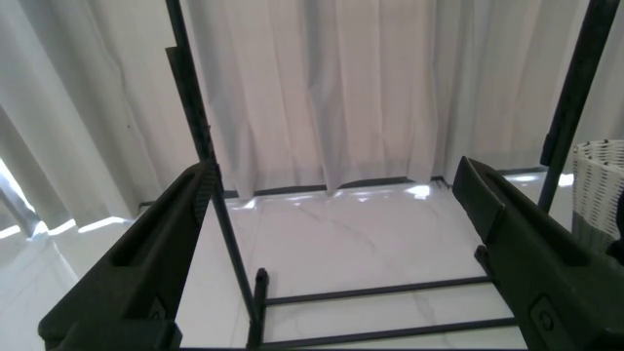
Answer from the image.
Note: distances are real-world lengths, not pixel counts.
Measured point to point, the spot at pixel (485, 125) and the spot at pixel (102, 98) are 1.59 m apart.
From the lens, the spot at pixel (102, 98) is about 1.27 m away.
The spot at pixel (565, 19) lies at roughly 1.12 m from the camera.
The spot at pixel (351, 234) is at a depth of 1.19 m.
